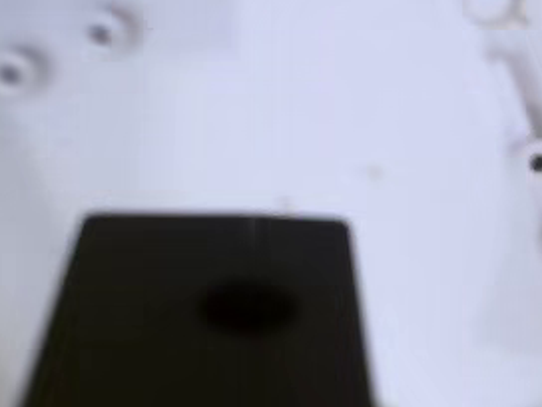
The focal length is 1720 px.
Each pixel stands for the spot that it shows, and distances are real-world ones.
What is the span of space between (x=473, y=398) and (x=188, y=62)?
5.0 centimetres

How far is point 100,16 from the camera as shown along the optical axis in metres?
0.19

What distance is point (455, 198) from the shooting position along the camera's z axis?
0.19 metres

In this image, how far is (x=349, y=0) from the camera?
187 mm

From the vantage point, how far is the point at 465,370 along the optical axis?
0.20 meters

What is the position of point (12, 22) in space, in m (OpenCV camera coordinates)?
(-0.028, -0.019, 0.185)

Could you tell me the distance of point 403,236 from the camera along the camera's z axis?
19.1 centimetres

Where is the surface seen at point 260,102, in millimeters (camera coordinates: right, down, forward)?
(-1, -11, 188)

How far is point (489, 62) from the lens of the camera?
188 millimetres

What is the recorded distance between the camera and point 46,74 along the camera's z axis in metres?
0.19

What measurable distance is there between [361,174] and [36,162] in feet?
0.12

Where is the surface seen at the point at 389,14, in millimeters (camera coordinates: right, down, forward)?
(13, -21, 187)

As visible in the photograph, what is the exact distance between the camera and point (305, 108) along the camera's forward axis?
0.19 metres

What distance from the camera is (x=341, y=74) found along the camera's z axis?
0.617ft

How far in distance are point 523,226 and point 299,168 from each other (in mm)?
26

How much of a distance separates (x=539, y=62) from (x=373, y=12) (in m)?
0.02
